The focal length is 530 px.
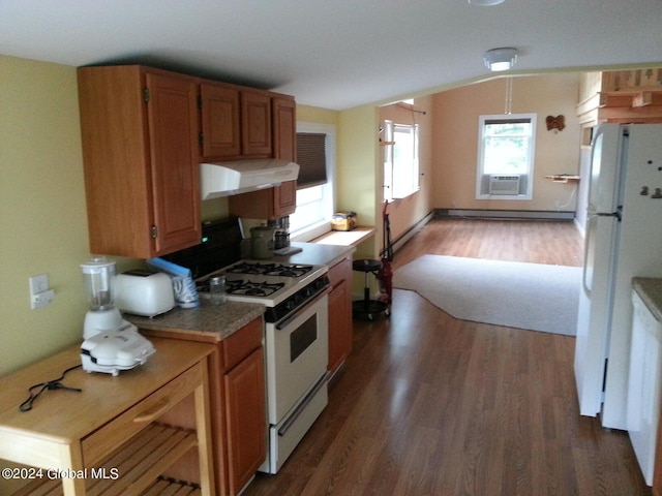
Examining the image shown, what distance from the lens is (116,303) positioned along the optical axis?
240cm

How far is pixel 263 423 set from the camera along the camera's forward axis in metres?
2.58

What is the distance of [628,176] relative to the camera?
2.80 metres

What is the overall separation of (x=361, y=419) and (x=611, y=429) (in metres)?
1.44

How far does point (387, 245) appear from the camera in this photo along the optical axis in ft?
20.3

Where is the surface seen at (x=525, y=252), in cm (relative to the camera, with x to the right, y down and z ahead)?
(290, 7, 783)

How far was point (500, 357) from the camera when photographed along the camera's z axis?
4121mm

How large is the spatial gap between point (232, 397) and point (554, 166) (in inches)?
375

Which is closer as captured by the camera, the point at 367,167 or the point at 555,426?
the point at 555,426

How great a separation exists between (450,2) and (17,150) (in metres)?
1.84

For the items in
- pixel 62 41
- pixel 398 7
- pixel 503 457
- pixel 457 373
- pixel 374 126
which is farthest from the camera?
pixel 374 126

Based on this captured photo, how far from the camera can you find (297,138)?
4.43 m

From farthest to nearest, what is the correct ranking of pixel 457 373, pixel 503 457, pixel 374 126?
1. pixel 374 126
2. pixel 457 373
3. pixel 503 457

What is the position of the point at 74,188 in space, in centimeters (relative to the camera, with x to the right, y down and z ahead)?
(-109, -25, 225)

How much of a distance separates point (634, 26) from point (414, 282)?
3749 mm

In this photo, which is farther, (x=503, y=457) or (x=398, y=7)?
(x=503, y=457)

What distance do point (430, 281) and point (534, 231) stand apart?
412 cm

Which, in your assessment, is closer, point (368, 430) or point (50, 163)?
point (50, 163)

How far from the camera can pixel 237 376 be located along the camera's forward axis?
231cm

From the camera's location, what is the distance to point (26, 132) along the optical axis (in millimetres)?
2014

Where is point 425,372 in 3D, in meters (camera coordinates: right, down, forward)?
(0.69, 0.91, 3.85)

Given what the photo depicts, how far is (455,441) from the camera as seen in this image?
2.96 m

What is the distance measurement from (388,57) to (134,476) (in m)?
2.64
